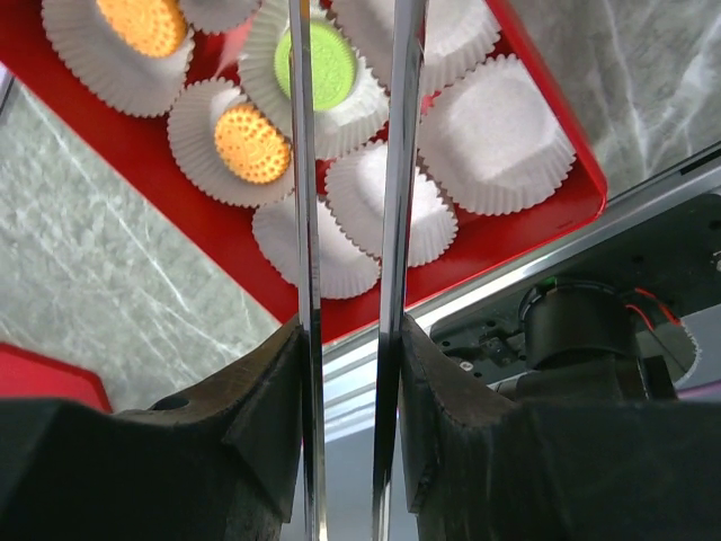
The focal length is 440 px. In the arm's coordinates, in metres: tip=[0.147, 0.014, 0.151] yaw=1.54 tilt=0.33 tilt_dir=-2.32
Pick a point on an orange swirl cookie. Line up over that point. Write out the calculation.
Orange swirl cookie: pixel (251, 147)
Going straight down, the gripper lands at: (417, 169)
Gap right in the image ~ -0.103 m
Gap up in the image ~ 0.001 m
Image right, in the arm's axes = (cos(yaw), sin(yaw)) = (cos(1.54), sin(1.54)) = (0.031, 1.000)
Image up, in the arm's axes = (-sin(yaw), cos(yaw)) = (-1.000, 0.031)
Move = gap right * image right + gap up * image up = -0.103 * (0.031, 1.000) + 0.001 * (-1.000, 0.031) = (-0.004, -0.103) m
New position = tip + move = (0.147, 0.014) + (-0.004, -0.103) = (0.143, -0.089) m
Length of the move = sqrt((-0.004)**2 + (-0.103)**2) = 0.103 m
Lined up to begin with (within 0.02 m)? 0.103 >= 0.02, so no
